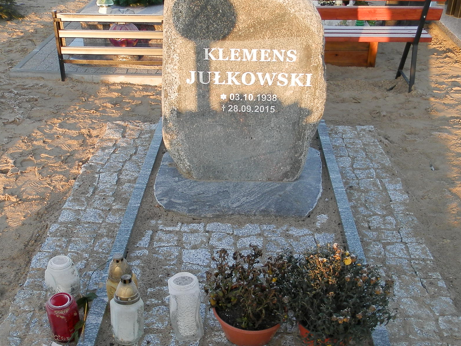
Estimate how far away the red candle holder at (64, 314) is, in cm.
169.8
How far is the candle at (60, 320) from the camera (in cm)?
169.8
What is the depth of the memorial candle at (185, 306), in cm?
163.7
